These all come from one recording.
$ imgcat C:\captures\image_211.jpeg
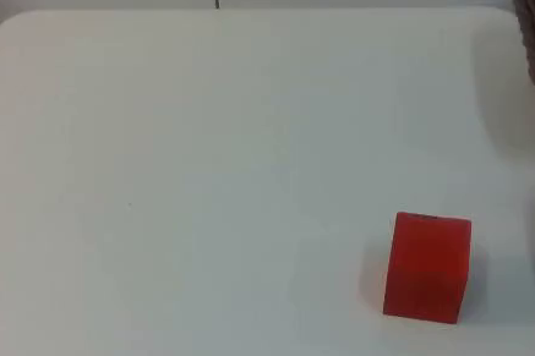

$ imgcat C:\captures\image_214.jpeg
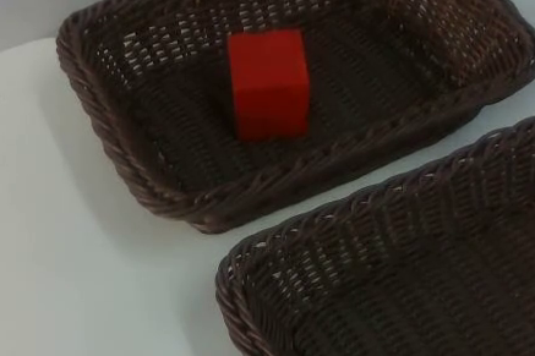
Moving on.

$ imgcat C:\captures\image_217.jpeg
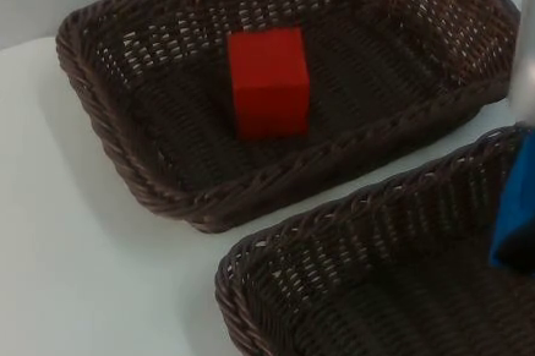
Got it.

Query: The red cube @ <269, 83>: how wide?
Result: about 4.9 centimetres
